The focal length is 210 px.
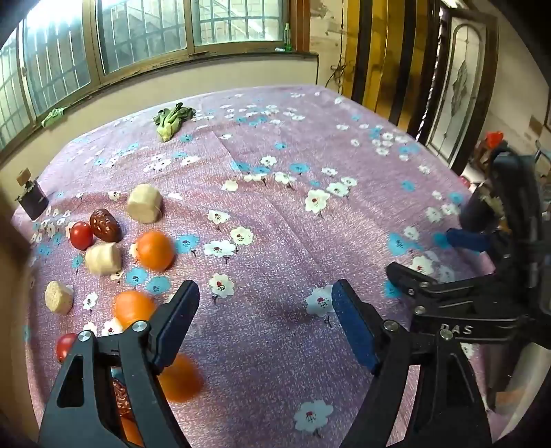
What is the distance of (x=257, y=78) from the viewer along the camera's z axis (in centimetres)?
105.8

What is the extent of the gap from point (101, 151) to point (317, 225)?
0.469 m

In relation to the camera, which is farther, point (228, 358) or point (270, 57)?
point (270, 57)

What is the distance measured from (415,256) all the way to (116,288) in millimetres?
269

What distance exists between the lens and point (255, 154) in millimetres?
280

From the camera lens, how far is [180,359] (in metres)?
0.116

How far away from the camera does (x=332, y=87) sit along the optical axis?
1.191m

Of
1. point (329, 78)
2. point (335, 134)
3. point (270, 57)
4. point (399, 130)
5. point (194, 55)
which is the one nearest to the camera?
point (335, 134)

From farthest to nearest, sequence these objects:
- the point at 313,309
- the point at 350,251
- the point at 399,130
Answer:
1. the point at 399,130
2. the point at 350,251
3. the point at 313,309

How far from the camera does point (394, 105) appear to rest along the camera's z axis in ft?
3.319

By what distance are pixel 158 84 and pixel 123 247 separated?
1195mm

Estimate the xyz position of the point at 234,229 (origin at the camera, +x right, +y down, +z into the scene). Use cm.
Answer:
(-2.8, 0.3, 18.9)

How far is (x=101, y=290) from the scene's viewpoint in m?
0.146

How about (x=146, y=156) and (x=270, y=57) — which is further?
(x=270, y=57)

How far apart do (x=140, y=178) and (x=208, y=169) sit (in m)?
0.103

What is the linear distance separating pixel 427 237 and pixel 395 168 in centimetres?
13.1

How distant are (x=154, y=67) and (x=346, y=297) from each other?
1402 millimetres

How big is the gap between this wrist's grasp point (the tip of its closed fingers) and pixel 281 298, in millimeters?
26

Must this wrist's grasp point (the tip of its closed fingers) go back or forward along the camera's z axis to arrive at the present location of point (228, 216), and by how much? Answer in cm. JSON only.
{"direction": "forward", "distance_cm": 6.4}

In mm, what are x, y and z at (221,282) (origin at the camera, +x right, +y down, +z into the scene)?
(-34, 43, 157)

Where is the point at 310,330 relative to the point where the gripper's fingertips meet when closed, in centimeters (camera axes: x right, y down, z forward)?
(3.1, 3.6, 0.0)

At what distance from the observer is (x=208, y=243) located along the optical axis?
0.181 m

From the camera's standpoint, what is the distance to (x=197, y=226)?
0.635 ft

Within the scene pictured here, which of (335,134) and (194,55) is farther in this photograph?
(194,55)

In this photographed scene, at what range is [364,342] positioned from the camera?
0.068 m

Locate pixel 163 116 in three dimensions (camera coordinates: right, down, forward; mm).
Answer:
(-222, -239, 380)

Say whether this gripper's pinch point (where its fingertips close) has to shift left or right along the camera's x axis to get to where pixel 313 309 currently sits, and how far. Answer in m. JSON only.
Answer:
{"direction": "right", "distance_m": 0.034}
